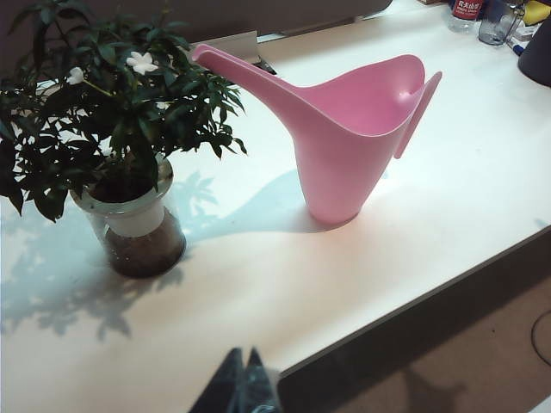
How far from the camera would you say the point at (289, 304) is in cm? The camera is 50.2 cm from the point at (289, 304).
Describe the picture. A pink watering can stands on a white table beside a leafy potted plant with white flowers, with a few other items near the far edge.
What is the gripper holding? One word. Nothing
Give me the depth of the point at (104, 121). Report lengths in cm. Around 30.1 cm.
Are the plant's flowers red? No, the flowers are white.
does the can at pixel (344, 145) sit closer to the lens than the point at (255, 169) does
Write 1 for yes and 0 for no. 1
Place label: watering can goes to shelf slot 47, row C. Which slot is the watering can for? It goes in shelf slot 47.
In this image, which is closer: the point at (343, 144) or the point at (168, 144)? I'd say the point at (168, 144).
